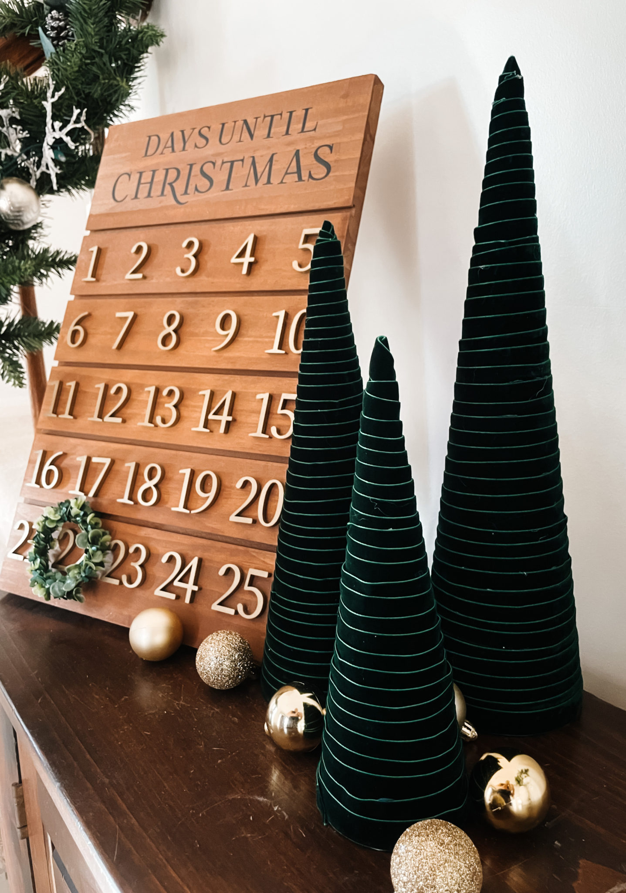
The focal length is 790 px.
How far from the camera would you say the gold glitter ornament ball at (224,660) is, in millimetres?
699 millimetres.
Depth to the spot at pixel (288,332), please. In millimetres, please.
803 millimetres.
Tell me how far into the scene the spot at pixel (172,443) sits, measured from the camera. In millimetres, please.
861 millimetres.
